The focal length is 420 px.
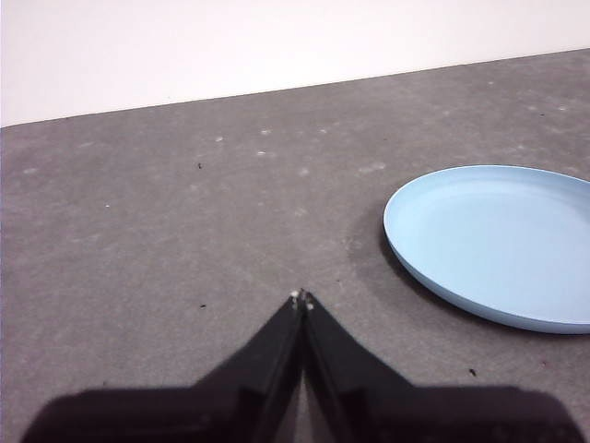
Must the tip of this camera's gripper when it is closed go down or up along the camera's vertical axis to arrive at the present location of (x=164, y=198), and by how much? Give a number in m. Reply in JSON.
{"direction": "up", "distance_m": 0.051}

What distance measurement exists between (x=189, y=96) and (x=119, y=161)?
0.240 metres

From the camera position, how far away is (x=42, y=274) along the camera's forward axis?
0.343m

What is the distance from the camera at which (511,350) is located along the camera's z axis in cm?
25.3

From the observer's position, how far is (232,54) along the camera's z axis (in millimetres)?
699

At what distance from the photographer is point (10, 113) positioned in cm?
66.8

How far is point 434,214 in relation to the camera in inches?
14.54

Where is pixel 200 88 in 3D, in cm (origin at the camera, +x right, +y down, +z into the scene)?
(-17.3, -22.8, 71.5)

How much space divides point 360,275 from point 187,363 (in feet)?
0.452

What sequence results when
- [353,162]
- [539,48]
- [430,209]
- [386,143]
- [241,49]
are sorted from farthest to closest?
[539,48]
[241,49]
[386,143]
[353,162]
[430,209]

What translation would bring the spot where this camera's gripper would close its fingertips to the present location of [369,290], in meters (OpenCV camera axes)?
(0.049, 0.023, 0.171)

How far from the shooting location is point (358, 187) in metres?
0.432

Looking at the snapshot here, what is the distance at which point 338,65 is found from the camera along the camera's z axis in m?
0.750

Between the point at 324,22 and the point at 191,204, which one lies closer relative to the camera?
the point at 191,204

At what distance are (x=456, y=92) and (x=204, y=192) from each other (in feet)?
1.467

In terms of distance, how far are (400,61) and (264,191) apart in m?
0.479

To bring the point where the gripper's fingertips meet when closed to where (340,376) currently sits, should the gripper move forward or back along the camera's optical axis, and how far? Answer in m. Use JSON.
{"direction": "back", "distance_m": 0.051}

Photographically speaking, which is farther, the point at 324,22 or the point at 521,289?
the point at 324,22

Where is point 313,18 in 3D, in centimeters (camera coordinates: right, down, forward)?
(2.0, -33.8, 70.0)

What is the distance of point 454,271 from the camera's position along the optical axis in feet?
1.011

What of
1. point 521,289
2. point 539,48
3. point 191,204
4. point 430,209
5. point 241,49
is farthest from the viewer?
point 539,48

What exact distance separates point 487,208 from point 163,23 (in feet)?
1.825

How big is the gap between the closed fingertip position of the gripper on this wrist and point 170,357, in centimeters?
16.6

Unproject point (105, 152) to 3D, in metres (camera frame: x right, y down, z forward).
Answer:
(-0.258, -0.091, 0.552)

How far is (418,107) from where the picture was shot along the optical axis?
0.622 meters

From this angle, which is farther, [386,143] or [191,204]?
[386,143]

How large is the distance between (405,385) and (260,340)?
0.116 feet
